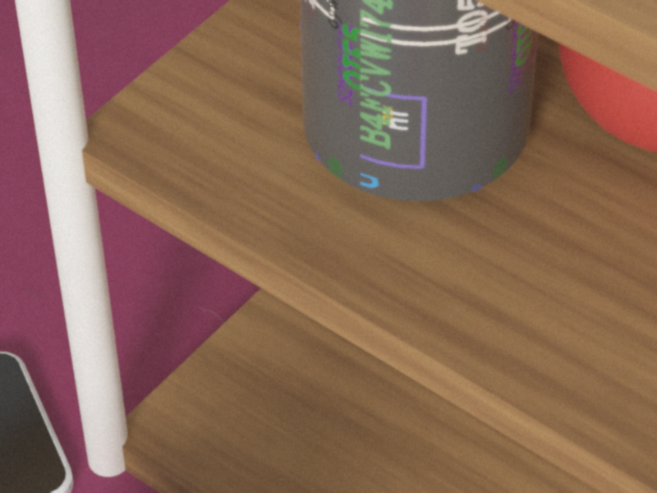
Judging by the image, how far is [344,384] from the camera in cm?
84.1

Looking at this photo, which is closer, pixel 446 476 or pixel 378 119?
pixel 378 119

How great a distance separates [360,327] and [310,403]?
18.3 centimetres

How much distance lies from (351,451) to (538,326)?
18.7 cm

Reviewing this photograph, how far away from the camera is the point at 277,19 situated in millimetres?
742

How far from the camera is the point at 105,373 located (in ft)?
2.578

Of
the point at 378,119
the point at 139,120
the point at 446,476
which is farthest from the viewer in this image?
the point at 446,476

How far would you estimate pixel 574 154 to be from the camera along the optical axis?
2.288 feet

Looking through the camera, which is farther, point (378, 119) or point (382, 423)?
point (382, 423)

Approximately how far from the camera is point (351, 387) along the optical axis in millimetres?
840

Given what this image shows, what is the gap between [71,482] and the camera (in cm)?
82.5

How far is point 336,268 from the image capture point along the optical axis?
66.6cm

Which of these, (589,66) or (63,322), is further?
(63,322)

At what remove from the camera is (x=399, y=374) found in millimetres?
844

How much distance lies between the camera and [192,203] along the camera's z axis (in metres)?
0.685

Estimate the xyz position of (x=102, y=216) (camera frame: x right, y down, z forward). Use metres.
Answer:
(-0.097, -0.013, 0.922)

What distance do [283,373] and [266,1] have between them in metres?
0.167

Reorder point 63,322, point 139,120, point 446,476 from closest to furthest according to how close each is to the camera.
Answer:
point 139,120
point 446,476
point 63,322

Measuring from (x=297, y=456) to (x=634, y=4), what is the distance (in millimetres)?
353

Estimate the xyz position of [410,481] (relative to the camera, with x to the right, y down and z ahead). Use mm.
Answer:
(31, 89, 810)

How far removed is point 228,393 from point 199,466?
36 mm

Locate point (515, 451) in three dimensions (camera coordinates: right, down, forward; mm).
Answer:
(71, 78, 819)

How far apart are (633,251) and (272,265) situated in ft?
0.369
